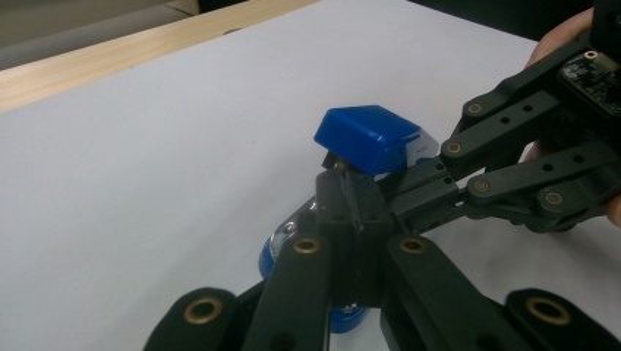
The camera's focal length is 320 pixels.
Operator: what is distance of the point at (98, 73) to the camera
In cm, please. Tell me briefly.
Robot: Its depth is about 28.8 centimetres.
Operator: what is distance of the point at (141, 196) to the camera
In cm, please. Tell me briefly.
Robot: Its depth is about 17.6 centimetres.
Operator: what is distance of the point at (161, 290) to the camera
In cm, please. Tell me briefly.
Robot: Its depth is about 14.2 centimetres.
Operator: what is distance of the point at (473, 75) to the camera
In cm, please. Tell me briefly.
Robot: Its depth is about 33.3 centimetres.
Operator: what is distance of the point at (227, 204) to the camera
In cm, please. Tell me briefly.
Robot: Its depth is about 17.9 centimetres.
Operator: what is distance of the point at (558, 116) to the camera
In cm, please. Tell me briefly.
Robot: Its depth is about 12.4 centimetres.
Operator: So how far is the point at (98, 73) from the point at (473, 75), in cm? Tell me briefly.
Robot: Straight line: 36.9 centimetres.
